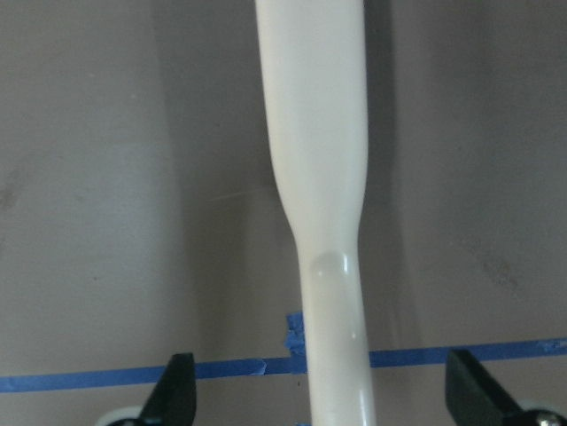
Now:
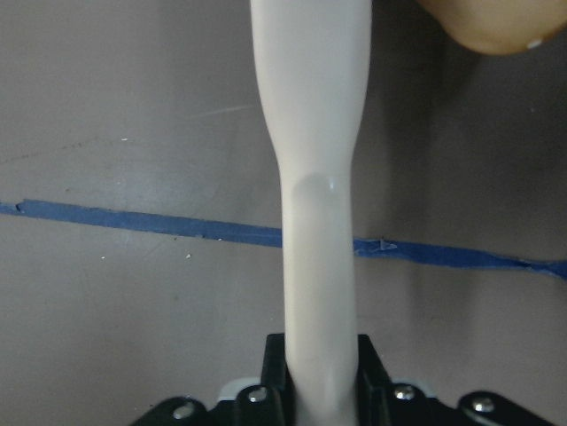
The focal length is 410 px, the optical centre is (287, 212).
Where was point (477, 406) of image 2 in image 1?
on the gripper
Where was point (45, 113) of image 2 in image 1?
out of view
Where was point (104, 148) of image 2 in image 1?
out of view
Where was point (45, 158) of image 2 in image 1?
out of view
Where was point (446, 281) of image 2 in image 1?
out of view
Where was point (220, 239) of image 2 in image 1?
out of view
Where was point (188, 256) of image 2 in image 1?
out of view
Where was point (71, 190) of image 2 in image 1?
out of view
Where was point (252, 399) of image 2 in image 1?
on the gripper
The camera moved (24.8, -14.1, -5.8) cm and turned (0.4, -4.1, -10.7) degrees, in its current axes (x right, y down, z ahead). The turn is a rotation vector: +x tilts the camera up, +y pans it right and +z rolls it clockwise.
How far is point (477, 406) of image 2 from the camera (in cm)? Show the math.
In image 1: it moves with the camera, so can't triangulate
Depth by eye ≈ 10.4 cm
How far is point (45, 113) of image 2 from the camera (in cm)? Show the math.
In image 1: out of view, so can't triangulate
Depth by eye ≈ 21.8 cm
